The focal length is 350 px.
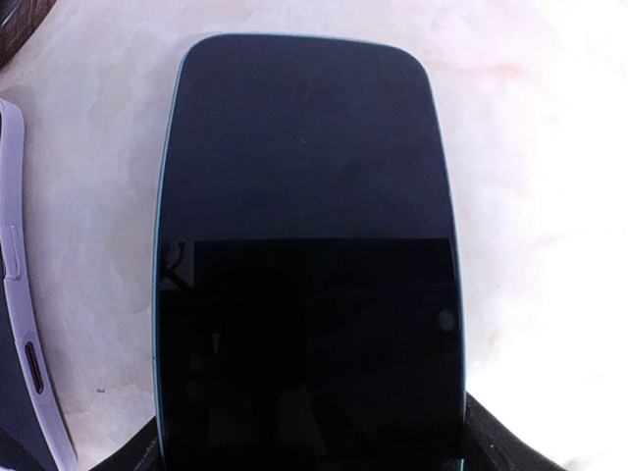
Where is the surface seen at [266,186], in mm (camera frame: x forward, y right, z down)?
(76, -11, -11)

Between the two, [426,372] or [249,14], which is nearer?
[426,372]

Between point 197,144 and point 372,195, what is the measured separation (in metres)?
0.04

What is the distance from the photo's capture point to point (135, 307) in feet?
0.32

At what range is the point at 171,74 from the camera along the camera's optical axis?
0.313 feet

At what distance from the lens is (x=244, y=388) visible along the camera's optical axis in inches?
2.68

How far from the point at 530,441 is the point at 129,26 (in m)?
0.22

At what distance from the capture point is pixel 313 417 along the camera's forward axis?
2.67 inches

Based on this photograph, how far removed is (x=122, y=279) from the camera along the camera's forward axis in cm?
9.6

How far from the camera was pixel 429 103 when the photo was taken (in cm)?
8.6

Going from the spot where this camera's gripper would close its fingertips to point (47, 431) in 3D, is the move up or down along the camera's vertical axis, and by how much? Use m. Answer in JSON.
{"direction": "down", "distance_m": 0.019}

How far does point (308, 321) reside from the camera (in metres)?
0.07

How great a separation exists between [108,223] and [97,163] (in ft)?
0.07

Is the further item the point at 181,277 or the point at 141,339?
the point at 141,339

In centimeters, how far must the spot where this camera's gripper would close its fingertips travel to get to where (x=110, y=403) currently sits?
7.3

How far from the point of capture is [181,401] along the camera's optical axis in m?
0.07

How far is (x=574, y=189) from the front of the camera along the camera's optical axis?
0.10 metres

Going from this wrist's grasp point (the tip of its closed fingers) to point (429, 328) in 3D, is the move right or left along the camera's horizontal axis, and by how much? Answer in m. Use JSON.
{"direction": "right", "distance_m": 0.025}

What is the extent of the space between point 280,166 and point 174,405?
59 millimetres

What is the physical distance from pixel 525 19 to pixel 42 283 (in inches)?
8.13

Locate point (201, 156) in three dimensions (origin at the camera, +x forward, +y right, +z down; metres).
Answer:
(0.076, -0.026, -0.018)

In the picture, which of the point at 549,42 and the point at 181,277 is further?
the point at 549,42

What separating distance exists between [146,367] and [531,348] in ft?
0.43

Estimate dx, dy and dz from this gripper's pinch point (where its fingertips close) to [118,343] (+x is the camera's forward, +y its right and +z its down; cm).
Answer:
(0.2, -6.5, -1.6)

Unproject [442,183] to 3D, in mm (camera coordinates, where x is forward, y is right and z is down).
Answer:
(83, 32, -13)
